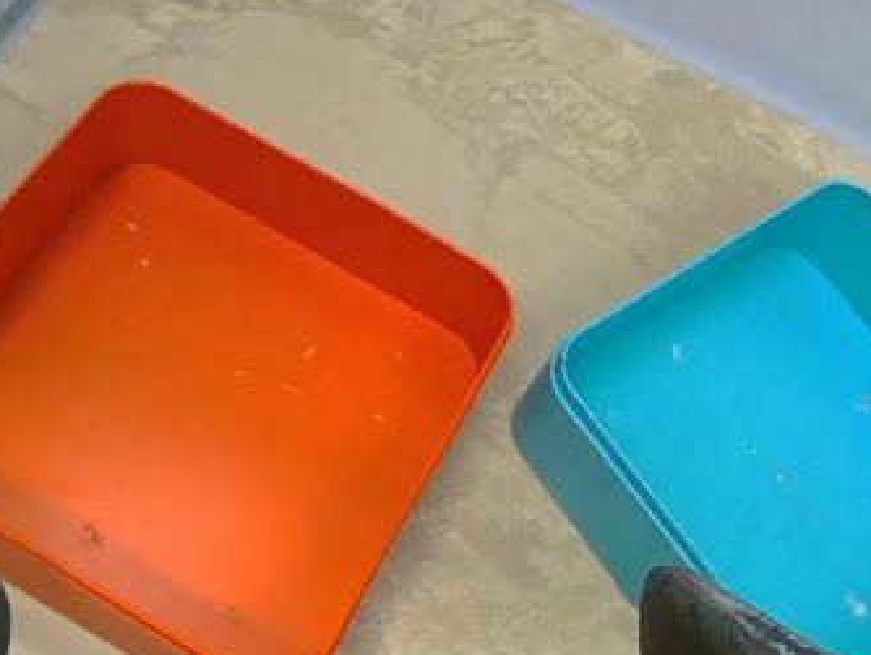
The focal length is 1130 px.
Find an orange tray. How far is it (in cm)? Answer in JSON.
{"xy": [162, 392], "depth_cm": 44.7}
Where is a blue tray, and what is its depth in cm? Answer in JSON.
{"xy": [794, 431], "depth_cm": 49.4}
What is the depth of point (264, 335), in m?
0.466
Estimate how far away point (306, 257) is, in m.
0.483
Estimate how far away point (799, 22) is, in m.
0.541
